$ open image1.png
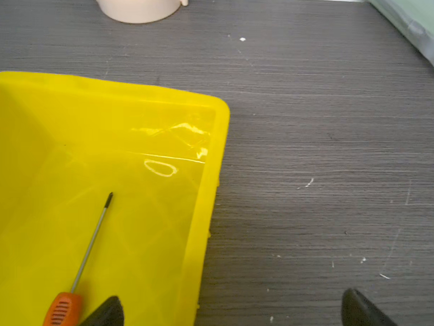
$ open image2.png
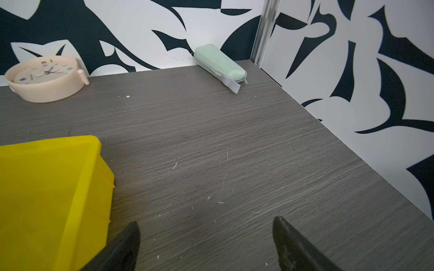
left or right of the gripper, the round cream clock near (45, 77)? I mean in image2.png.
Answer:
Left
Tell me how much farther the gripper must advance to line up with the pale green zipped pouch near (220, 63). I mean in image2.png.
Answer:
Approx. 37 centimeters
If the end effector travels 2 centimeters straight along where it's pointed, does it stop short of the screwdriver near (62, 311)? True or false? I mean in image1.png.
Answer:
True
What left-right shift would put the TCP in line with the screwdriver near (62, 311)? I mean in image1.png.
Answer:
11 centimeters to the left
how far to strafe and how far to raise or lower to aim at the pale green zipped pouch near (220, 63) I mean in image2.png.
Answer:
3 centimeters to the right / 7 centimeters up
